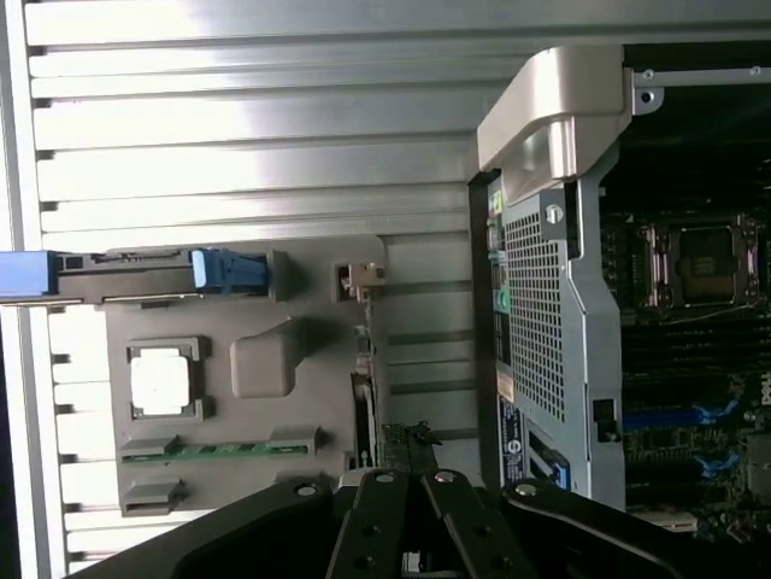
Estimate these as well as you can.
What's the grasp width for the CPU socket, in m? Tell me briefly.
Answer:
I'd estimate 0.087 metres.
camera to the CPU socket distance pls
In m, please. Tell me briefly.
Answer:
I'd estimate 0.362 metres.
